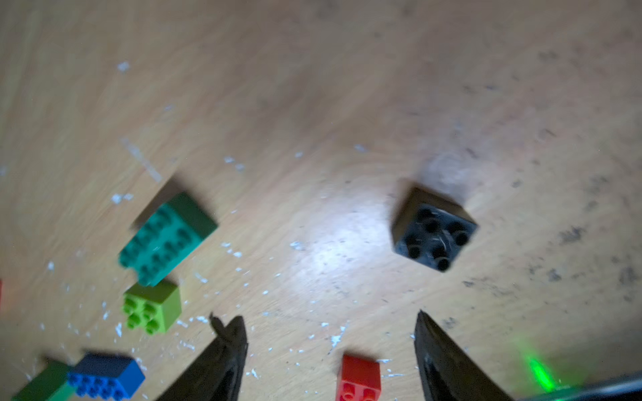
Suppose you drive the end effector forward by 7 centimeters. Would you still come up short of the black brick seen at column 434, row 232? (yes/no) no
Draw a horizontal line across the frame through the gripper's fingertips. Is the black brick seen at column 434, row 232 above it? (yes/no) yes
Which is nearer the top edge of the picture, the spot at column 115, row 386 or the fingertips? the fingertips
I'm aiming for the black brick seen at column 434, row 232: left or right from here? right
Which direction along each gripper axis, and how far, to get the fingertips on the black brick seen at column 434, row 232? right 5.5 centimeters, up 2.3 centimeters and forward 3.3 centimeters
